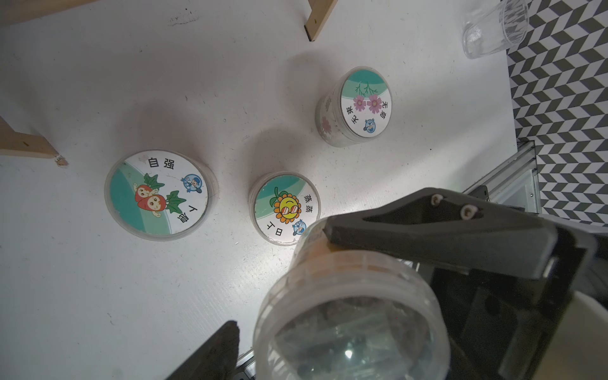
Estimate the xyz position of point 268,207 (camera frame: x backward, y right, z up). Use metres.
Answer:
(-0.244, -0.063, -0.004)

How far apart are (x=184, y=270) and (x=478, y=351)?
329mm

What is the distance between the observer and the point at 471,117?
466mm

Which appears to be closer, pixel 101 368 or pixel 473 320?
pixel 473 320

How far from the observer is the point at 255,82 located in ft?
0.970

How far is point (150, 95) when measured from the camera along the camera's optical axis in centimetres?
25.4

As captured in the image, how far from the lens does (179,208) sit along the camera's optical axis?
208 mm

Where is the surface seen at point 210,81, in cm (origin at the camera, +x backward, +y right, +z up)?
(-27.5, -14.6, 14.8)

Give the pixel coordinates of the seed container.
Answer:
(351, 313)

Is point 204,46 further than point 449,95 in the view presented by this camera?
No

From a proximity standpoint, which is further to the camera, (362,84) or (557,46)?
(557,46)

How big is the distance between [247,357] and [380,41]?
1.765 ft

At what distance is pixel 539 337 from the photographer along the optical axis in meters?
0.085

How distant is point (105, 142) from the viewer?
24.4cm

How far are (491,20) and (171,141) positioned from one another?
1.829ft

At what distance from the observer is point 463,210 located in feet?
0.341

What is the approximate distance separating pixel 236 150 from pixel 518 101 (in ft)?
2.187

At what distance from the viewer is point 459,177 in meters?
0.479
